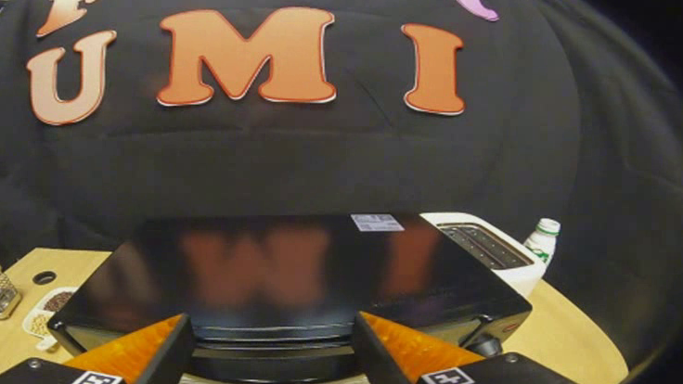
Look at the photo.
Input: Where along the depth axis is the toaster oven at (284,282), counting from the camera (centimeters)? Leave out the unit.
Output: 23.4
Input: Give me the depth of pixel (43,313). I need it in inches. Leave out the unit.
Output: 11.4
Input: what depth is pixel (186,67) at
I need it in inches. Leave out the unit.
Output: 25.3
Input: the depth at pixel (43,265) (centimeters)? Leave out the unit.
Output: 46.1
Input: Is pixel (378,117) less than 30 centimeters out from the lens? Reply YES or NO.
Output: NO
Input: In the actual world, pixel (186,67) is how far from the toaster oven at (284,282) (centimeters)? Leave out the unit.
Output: 69.7
